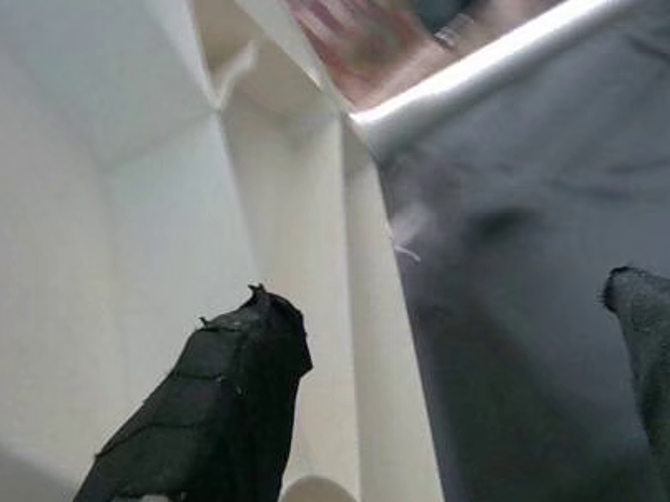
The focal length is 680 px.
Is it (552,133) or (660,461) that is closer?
(660,461)

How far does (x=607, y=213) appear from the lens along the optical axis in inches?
15.21

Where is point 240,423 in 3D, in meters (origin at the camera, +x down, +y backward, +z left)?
(0.019, -0.078, 0.010)

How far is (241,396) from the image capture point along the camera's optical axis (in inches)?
3.15

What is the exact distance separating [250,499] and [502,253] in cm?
39.1

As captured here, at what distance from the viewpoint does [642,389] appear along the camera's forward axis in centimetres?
9.3

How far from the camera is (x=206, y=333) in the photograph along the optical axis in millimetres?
88

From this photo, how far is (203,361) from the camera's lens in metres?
0.082

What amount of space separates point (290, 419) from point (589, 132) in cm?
42.7

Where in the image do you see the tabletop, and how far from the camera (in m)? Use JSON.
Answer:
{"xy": [591, 206], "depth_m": 0.405}

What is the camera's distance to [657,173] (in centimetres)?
37.3

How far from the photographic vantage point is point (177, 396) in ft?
0.253

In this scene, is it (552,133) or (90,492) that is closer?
(90,492)

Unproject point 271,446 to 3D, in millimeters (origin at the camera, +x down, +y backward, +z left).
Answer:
(26, -92, 8)

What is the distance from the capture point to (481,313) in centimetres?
42.4

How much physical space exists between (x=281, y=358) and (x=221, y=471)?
0.027 m
